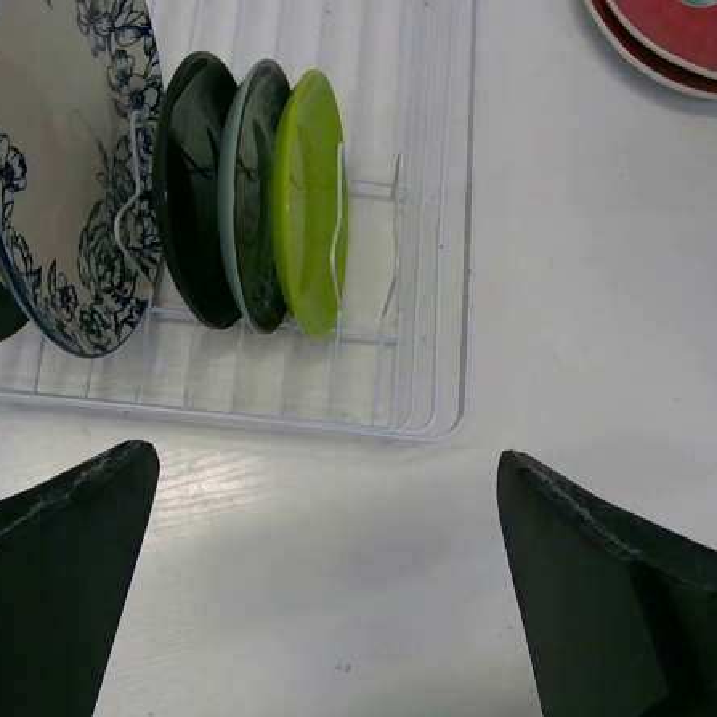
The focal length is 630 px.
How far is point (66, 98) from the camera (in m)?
0.305
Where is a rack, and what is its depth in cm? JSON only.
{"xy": [429, 241], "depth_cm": 46.2}
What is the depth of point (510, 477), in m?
0.137
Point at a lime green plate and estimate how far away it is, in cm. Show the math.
Location: (310, 193)
Endpoints: (309, 71), (309, 336)
Apparent size = 336 - 71 = 265 px
Real size ~ 13.8 cm
Depth = focal length * real size / apparent size = 630 * 13.8 / 265 = 32.8 cm
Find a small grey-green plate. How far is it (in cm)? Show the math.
Location: (255, 177)
Endpoints: (251, 326), (255, 64)
Apparent size = sqrt((255 - 251)**2 + (326 - 64)**2) = 262 px
Real size ~ 13.0 cm
Depth = focal length * real size / apparent size = 630 * 13.0 / 262 = 31.3 cm
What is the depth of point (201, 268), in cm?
31.8
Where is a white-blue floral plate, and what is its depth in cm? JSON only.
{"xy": [60, 145], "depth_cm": 30.3}
